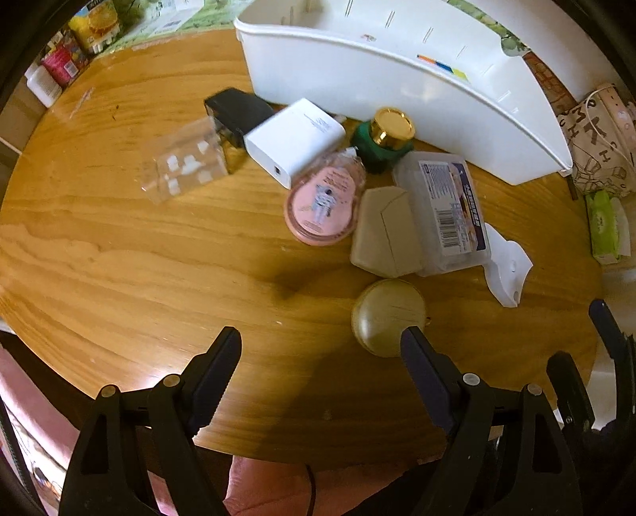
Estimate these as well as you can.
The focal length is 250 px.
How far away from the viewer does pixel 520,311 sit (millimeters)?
Roughly 192 millimeters from the viewpoint.
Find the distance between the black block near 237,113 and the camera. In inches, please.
Its depth is about 5.8 inches.
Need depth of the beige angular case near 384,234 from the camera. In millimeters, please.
Depth: 152 millimeters.
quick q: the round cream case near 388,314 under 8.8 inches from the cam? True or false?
true
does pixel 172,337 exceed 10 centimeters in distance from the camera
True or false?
true
